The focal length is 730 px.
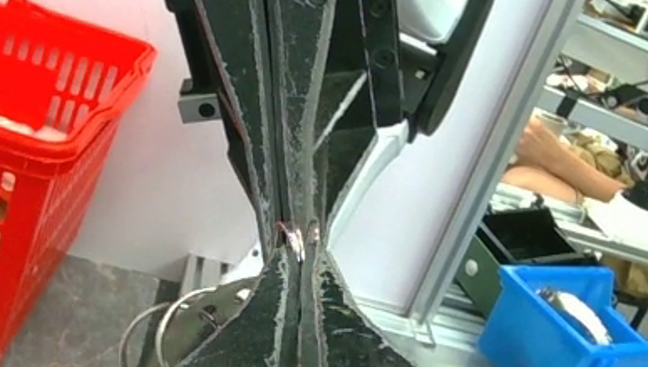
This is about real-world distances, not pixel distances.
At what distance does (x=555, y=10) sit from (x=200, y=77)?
61.7 centimetres

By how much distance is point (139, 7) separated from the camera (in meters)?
0.751

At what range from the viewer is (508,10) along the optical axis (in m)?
0.781

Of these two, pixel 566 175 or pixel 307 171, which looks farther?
pixel 566 175

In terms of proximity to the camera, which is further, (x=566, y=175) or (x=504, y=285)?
(x=566, y=175)

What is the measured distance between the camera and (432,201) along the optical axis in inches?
34.10

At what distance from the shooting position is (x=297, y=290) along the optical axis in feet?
0.387

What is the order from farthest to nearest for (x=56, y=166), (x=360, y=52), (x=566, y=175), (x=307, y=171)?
(x=566, y=175) > (x=56, y=166) > (x=360, y=52) > (x=307, y=171)

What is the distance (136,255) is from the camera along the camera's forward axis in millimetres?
845

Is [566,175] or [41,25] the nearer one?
[41,25]

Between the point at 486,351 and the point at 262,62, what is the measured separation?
2.505ft

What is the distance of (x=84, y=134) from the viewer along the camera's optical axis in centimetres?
51.1

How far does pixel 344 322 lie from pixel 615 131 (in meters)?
0.895

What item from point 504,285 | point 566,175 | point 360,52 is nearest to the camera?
point 360,52

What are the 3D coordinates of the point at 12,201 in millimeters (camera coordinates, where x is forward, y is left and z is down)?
(497, 217, 13)

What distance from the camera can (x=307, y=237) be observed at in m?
0.184

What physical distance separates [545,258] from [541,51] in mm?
359

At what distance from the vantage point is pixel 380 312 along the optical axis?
903 millimetres

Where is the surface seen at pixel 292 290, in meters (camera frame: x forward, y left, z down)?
(0.118, 0.005, 0.017)

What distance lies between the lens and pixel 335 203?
21.7cm

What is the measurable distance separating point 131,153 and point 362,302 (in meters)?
0.337

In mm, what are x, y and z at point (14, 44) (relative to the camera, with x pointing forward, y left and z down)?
(741, 322, -144)

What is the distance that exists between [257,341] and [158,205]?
755mm
